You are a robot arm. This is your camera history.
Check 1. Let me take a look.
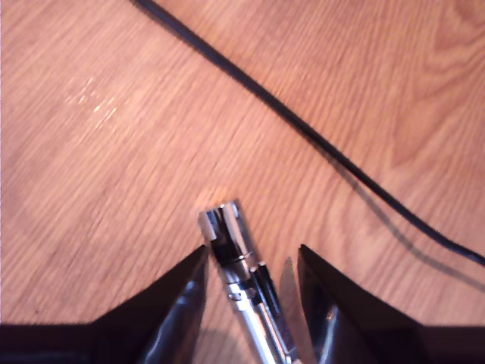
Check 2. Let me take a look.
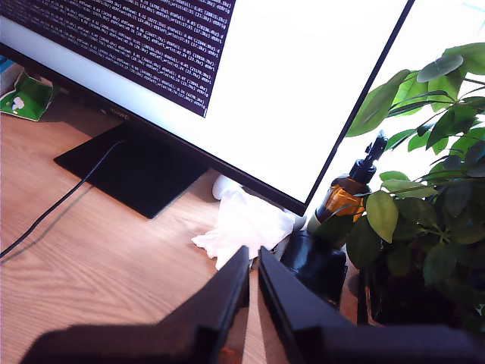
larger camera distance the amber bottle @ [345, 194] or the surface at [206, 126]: the amber bottle @ [345, 194]
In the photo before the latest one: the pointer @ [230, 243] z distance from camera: 0.134 meters
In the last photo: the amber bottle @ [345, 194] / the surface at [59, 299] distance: 0.377 meters
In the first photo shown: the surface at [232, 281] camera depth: 0.133 meters
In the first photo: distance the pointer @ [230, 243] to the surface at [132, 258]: 0.038 meters
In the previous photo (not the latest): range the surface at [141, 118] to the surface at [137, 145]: 0.011 meters
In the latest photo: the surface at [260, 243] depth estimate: 0.462 meters
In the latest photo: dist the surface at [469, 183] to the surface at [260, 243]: 0.249 meters
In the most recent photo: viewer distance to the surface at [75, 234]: 0.446 meters
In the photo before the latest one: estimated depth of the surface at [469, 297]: 0.184 meters
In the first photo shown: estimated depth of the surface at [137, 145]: 0.138 meters
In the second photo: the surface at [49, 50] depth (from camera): 0.482 meters
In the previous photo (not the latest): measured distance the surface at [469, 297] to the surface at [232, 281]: 0.136 meters
